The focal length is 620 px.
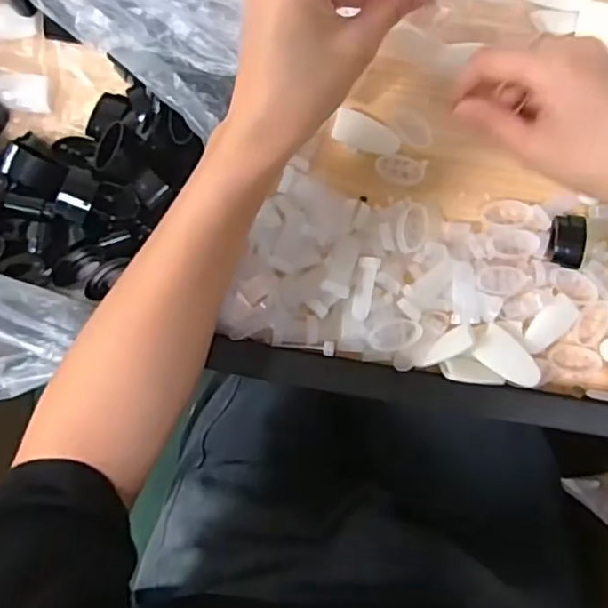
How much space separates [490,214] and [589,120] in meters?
0.122

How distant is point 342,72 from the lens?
0.285 metres

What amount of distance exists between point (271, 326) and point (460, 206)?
14.5 centimetres

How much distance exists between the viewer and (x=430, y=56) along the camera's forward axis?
389 millimetres

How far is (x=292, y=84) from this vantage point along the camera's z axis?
0.282 m

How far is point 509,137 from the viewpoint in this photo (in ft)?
1.007

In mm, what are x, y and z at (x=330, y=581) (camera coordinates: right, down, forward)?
(21, 171, 429)

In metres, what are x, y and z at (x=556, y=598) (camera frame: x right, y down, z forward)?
(0.185, 0.204, 0.464)

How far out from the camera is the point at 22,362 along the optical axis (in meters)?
0.411

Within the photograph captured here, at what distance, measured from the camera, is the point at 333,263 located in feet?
1.274

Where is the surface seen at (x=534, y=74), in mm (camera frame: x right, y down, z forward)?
(115, -115, 283)

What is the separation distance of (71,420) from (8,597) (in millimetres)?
81

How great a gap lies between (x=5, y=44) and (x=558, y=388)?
0.421 m

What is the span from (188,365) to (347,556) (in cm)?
18.1

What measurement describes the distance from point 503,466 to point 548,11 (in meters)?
0.334

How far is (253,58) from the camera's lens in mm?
285

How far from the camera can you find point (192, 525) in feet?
1.639

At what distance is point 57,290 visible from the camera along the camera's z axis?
0.390m
